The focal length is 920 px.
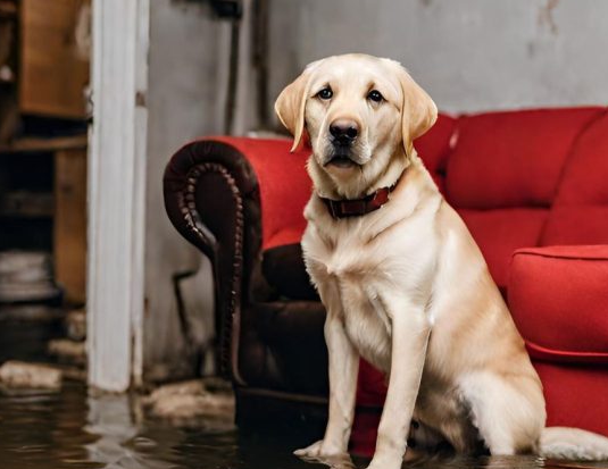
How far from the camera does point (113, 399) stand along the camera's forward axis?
3.15 metres

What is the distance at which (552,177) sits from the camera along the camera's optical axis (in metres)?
2.73

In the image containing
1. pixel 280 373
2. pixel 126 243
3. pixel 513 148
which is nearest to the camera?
pixel 280 373

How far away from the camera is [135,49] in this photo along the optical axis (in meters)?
3.52

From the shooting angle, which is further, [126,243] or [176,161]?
[126,243]

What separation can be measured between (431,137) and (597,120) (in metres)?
0.56

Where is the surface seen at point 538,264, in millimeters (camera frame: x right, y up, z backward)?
(499, -63, -1930)

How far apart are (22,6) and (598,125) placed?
4.31m

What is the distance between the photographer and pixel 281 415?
7.86ft

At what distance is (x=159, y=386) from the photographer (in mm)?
3484

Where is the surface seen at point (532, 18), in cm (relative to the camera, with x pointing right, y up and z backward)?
(83, 78, -325)

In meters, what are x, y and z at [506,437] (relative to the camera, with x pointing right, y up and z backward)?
(0.42, -0.42, -1.87)

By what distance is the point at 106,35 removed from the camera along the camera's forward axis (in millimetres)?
3507

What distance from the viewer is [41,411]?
2.79 meters

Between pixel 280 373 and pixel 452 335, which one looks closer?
pixel 452 335

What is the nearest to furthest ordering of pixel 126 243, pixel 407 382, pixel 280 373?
1. pixel 407 382
2. pixel 280 373
3. pixel 126 243

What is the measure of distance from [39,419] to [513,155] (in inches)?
63.4

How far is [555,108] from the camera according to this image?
298 cm

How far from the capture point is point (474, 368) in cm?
192

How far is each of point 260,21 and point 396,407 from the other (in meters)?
2.65

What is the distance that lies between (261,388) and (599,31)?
1.71 m

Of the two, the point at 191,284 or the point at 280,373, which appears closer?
the point at 280,373

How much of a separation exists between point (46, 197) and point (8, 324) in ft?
3.19
